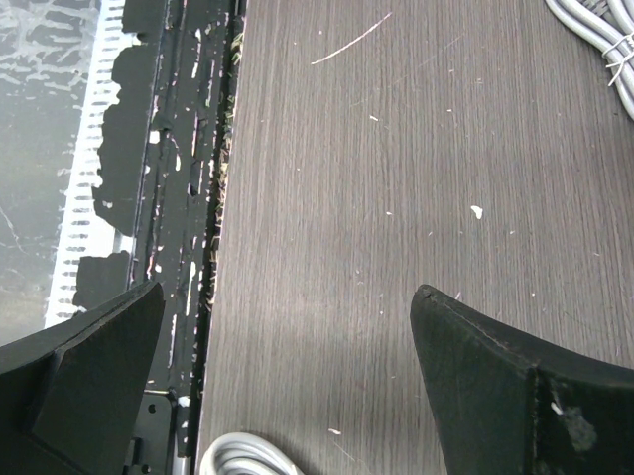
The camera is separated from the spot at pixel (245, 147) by 34.7 cm.
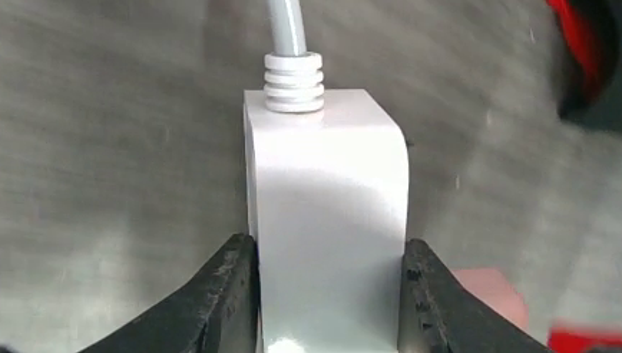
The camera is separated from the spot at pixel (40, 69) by 13.7 cm.
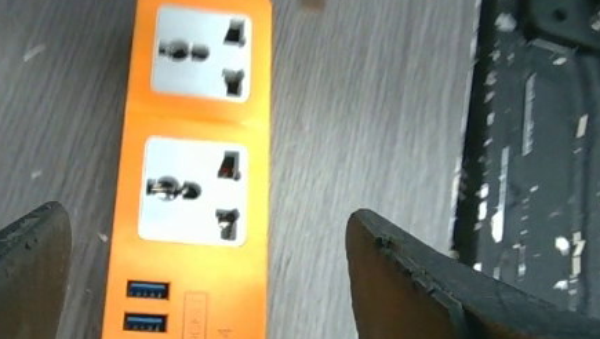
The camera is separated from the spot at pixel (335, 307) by 22.2 cm.
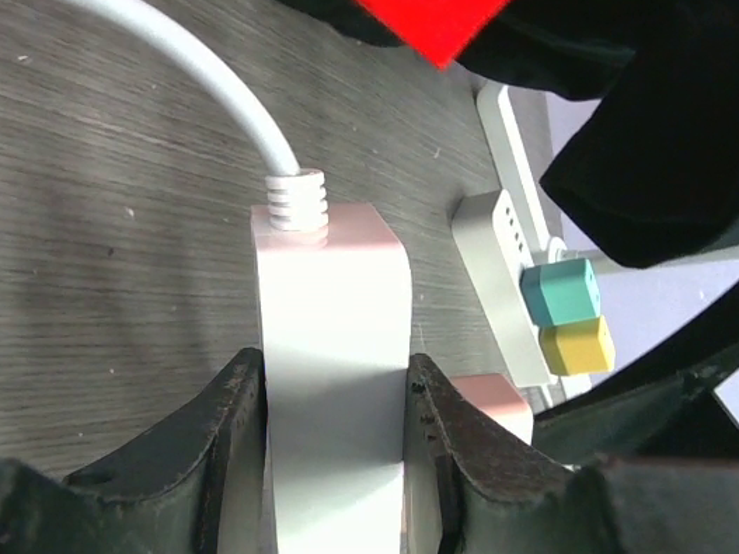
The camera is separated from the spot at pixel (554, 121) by 74.0 cm.
